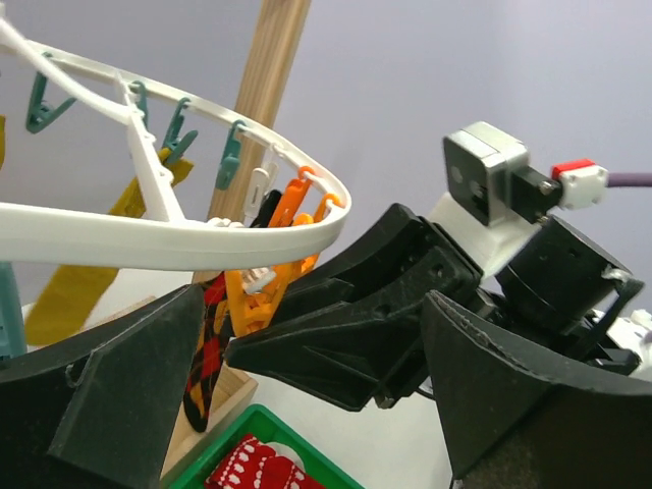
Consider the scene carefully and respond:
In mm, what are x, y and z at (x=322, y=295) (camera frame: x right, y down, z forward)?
(-1, 26, 223)

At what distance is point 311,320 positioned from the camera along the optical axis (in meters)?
0.20

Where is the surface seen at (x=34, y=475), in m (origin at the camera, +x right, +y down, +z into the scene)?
(-0.050, 0.039, 0.069)

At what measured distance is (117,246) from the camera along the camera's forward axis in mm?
129

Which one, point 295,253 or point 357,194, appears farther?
point 357,194

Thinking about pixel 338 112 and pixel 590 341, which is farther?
pixel 338 112

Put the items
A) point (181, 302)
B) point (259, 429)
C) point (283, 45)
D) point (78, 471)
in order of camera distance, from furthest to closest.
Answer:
1. point (259, 429)
2. point (283, 45)
3. point (181, 302)
4. point (78, 471)

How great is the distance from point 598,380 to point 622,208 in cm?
75.3

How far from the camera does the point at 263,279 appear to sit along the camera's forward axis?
18.7 cm

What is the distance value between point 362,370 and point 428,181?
0.60 metres

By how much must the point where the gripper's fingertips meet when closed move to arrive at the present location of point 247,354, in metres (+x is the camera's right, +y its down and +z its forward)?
(-0.033, 0.035, 0.049)

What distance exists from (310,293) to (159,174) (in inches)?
3.85

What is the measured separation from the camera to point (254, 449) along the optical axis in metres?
0.53

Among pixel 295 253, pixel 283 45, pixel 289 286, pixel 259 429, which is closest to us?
pixel 295 253

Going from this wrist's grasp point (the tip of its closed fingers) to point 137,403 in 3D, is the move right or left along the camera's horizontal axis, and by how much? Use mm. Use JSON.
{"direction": "left", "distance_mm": 42}

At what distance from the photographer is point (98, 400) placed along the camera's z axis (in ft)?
0.27

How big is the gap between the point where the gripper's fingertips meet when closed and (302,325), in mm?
56

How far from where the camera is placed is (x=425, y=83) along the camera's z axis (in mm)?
709

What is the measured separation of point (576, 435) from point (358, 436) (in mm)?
673

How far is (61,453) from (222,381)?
588 millimetres

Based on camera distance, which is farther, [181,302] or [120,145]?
[120,145]

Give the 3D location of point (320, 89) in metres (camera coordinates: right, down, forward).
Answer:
(-0.007, -0.320, 0.800)

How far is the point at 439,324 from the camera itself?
0.12 m

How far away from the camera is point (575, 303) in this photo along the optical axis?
0.759ft

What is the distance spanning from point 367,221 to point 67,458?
788 millimetres

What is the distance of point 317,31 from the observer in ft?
2.52

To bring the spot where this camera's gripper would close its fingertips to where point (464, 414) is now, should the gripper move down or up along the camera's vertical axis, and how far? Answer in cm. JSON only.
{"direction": "down", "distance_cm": 2.5}
